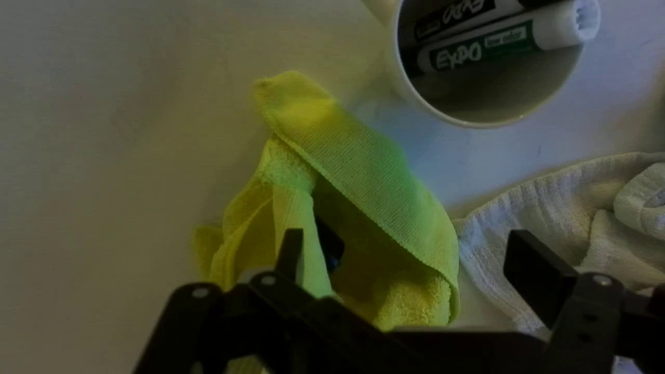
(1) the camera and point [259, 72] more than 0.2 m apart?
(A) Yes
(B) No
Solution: (A)
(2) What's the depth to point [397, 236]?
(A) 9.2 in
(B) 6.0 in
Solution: (A)
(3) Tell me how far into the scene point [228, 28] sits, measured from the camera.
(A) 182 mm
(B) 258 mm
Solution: (B)
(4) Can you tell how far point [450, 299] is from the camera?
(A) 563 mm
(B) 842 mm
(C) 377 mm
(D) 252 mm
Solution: (D)
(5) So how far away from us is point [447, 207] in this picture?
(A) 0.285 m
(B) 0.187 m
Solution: (A)
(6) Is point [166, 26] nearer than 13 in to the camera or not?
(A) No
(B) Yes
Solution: (B)
